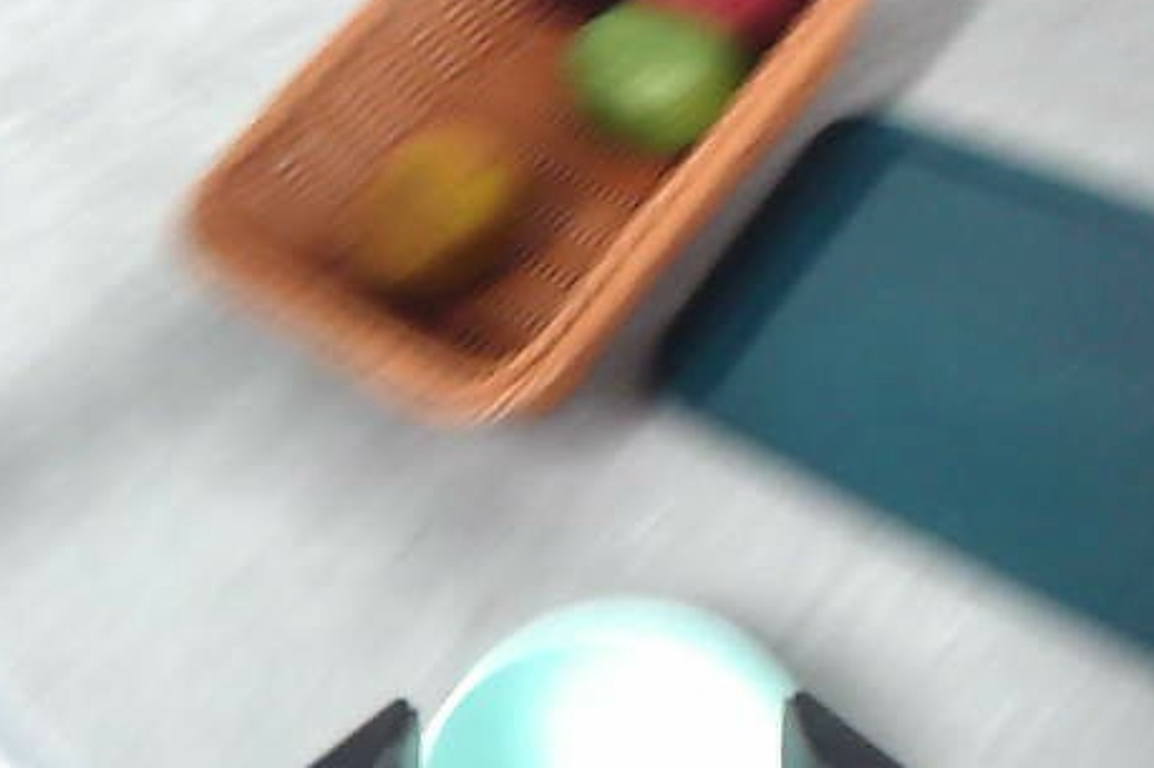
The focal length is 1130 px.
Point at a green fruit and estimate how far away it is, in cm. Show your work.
Pixel: (651, 69)
Opposite edges: (619, 137), (681, 13)
Apparent size = sqrt((681 - 619)**2 + (137 - 13)**2) = 139 px
Real size ~ 5.2 cm
Distance = focal length * real size / apparent size = 1130 * 5.2 / 139 = 42.3 cm
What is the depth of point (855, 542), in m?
0.390
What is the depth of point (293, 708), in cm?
41.7
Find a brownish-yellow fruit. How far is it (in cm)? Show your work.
Pixel: (432, 215)
Opposite edges: (367, 285), (508, 145)
Apparent size = sqrt((508 - 367)**2 + (285 - 145)**2) = 199 px
Real size ~ 8.2 cm
Distance = focal length * real size / apparent size = 1130 * 8.2 / 199 = 46.6 cm
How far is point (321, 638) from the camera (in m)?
0.428
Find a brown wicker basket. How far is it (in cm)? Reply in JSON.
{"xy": [459, 39], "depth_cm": 51.5}
